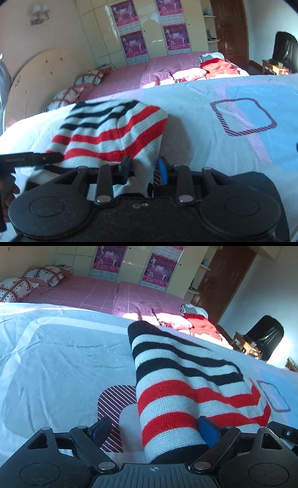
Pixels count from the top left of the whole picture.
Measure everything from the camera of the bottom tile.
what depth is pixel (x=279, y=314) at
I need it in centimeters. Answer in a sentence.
From where the picture was taken, pixel (x=279, y=314) is about 200.5 centimeters away.
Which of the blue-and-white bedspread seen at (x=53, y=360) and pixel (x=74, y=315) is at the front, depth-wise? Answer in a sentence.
Of the blue-and-white bedspread seen at (x=53, y=360) and pixel (x=74, y=315), the shallower in depth is the blue-and-white bedspread seen at (x=53, y=360).
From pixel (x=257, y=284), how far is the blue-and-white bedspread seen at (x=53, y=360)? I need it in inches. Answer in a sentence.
The distance separating pixel (x=257, y=284) and the blue-and-white bedspread seen at (x=53, y=360) is roughly 141.6 inches.
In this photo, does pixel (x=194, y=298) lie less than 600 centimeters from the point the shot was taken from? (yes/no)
yes
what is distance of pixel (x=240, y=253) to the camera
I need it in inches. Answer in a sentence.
The range from the camera to pixel (x=240, y=253) is 90.3 inches.
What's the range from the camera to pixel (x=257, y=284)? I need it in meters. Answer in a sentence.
Relative to the camera, pixel (x=257, y=284) sits at a depth of 2.438 meters.
